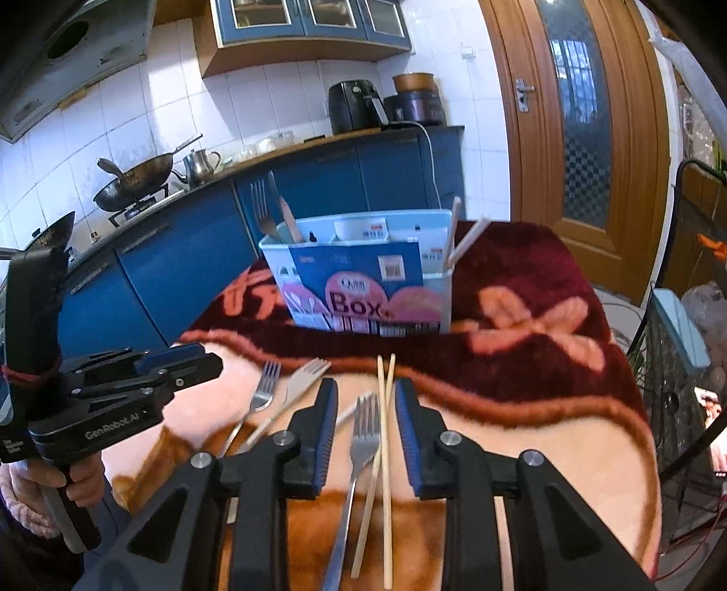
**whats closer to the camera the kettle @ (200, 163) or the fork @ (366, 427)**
the fork

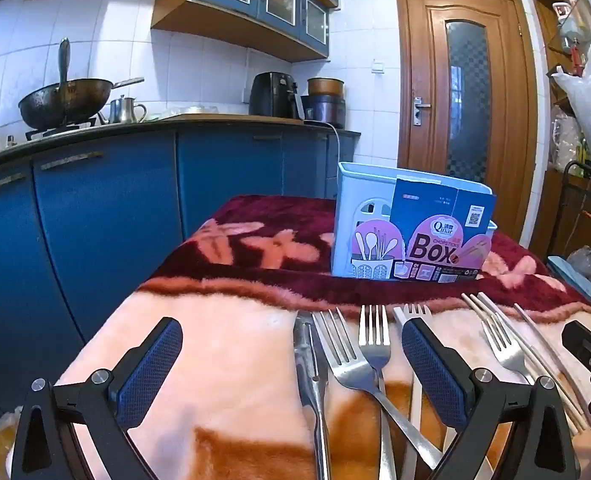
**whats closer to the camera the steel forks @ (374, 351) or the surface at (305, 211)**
the steel forks @ (374, 351)

